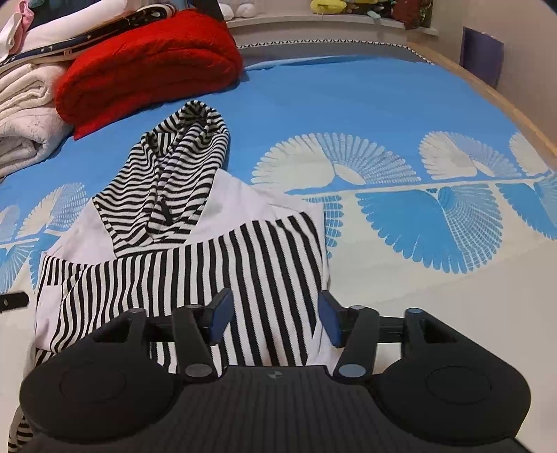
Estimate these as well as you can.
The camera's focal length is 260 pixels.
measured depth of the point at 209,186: 373 mm
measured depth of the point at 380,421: 40 mm
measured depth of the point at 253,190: 363 mm
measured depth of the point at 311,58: 743 mm
